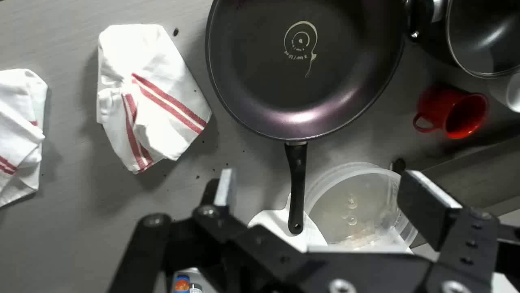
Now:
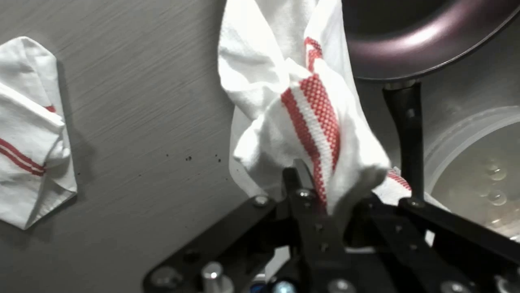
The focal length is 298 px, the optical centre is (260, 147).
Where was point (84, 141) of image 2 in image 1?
[54, 149]
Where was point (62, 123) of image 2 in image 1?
[43, 136]
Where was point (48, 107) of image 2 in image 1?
[32, 122]
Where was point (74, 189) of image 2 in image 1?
[36, 187]
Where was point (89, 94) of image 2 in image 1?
[68, 115]
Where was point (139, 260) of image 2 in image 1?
[79, 250]
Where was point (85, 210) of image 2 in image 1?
[40, 204]
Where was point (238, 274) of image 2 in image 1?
on the gripper
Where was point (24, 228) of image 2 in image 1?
out of view
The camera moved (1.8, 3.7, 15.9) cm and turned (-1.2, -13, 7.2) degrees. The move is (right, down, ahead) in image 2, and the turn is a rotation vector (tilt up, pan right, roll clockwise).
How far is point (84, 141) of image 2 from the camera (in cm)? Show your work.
Same point in image 1: (54, 149)
Lens distortion: small
With the camera's turn undone = (54, 149) rotated by (1.2, 13, -7.2) degrees = (143, 162)
Parallax in x = 143 − 84 = 59 px
Pixels from centre = 143 − 260 = -117 px
Depth = (focal length × move right − pixels from centre × move ahead) / parallax = (298 × 1.8 − (-117) × 15.9) / 59 = (536.4 − (-1860.3)) / 59 = 2396.7 / 59 = 40.6 cm
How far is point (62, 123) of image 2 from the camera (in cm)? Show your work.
Same point in image 1: (43, 136)
Lens distortion: small
With the camera's turn undone = (43, 136) rotated by (1.2, 13, -7.2) degrees = (133, 152)
Parallax in x = 133 − 62 = 71 px
Pixels from centre = 133 − 260 = -127 px
Depth = (focal length × move right − pixels from centre × move ahead) / parallax = (298 × 1.8 − (-127) × 15.9) / 71 = (536.4 − (-2019.3)) / 71 = 2555.7 / 71 = 36.0 cm
